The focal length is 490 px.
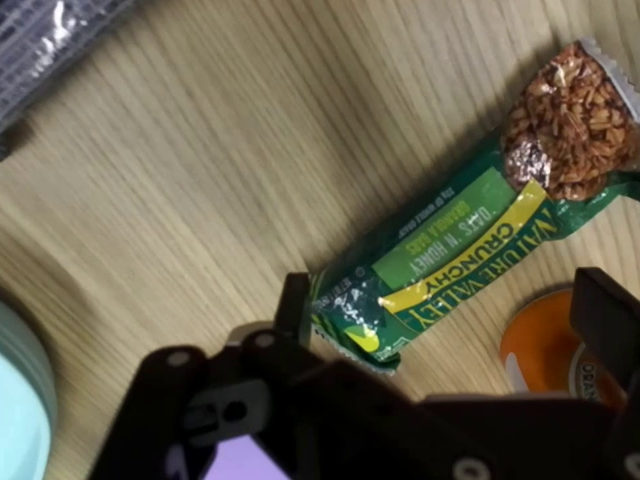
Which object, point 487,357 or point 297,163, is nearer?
point 297,163

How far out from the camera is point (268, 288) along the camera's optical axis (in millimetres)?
200

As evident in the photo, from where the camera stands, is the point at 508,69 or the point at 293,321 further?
the point at 508,69

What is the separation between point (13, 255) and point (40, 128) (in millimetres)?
56

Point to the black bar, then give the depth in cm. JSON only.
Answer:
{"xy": [19, 67], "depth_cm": 13.9}

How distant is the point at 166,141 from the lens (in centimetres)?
16.9

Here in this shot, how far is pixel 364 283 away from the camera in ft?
0.561

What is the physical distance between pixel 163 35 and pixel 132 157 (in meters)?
0.043

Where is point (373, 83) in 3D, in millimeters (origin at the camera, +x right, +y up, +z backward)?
(17, 51, -157)

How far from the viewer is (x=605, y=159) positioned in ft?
0.484

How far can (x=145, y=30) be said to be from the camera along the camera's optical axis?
5.95 inches

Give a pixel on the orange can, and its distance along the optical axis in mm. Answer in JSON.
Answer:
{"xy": [535, 347], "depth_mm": 182}

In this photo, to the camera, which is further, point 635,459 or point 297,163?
point 297,163

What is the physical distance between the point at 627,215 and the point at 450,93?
8.7 cm

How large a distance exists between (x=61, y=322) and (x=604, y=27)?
0.231 metres

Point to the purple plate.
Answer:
(245, 460)

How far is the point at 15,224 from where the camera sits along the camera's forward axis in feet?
0.616

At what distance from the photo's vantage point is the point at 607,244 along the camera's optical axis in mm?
186

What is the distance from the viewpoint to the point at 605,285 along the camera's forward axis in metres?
0.136

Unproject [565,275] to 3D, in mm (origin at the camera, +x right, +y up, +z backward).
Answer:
(101, -14, -194)
